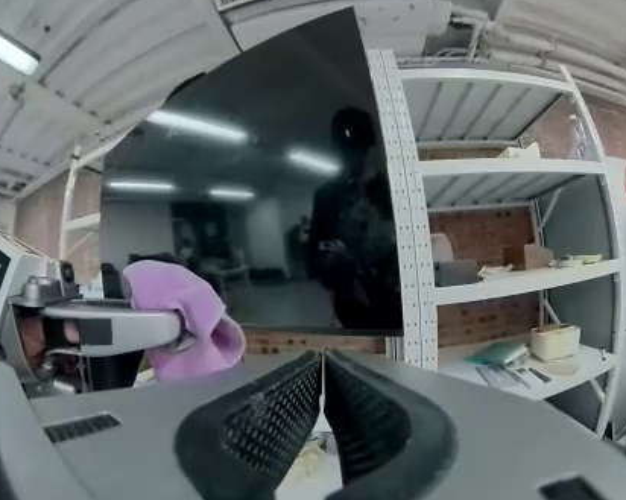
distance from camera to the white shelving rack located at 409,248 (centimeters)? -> Approximately 71.4 cm.
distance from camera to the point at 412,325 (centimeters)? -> Approximately 69.9 cm.
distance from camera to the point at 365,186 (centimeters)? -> Approximately 39.4 cm.
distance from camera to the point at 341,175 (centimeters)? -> Approximately 41.2 cm.
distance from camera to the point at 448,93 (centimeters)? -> Approximately 82.4 cm.
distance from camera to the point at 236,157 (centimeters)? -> Approximately 51.0 cm.
